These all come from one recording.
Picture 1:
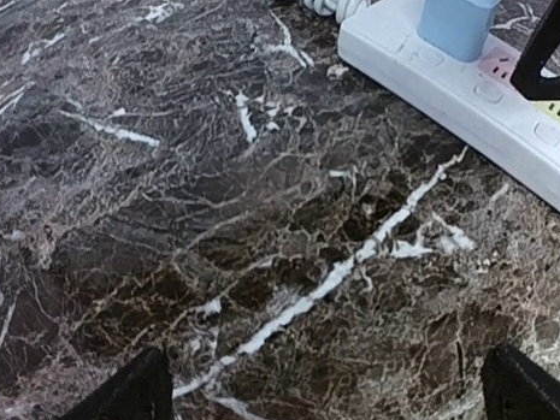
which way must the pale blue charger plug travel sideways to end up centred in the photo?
left
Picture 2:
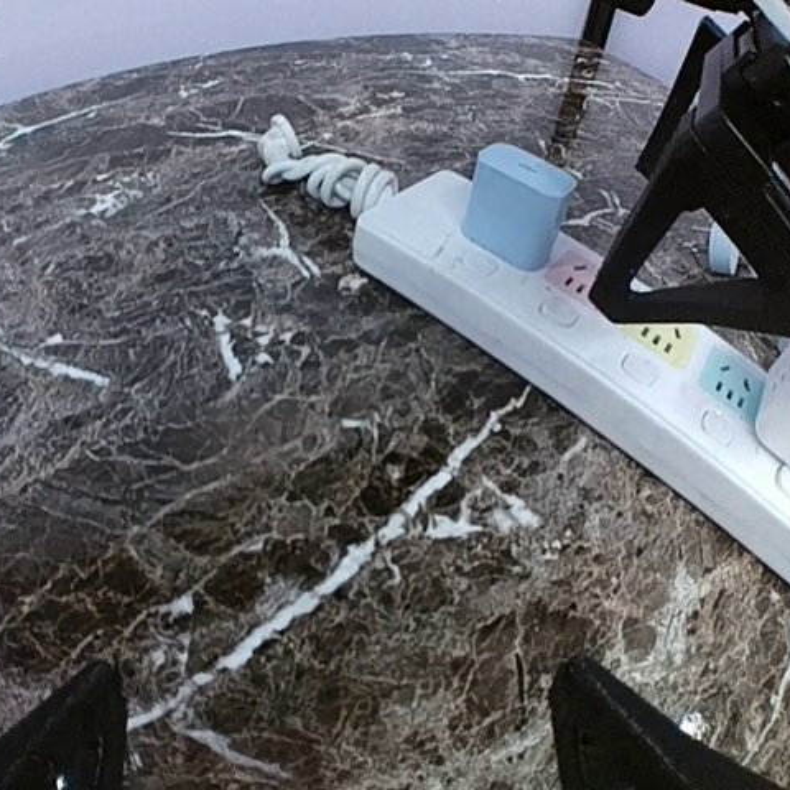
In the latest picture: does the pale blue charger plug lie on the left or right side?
right
